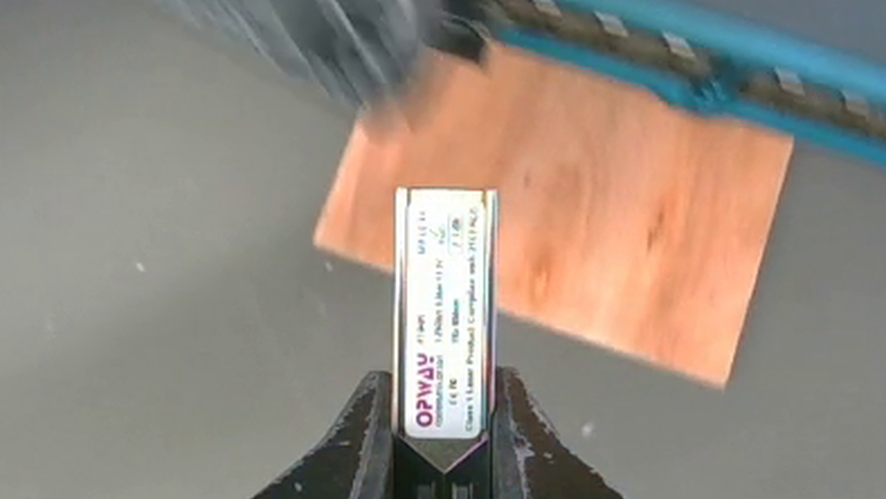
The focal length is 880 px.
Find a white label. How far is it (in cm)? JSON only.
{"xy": [448, 223], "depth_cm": 11.2}
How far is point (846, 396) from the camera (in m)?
0.464
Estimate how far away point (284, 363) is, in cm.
43.9
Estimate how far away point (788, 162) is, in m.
0.471
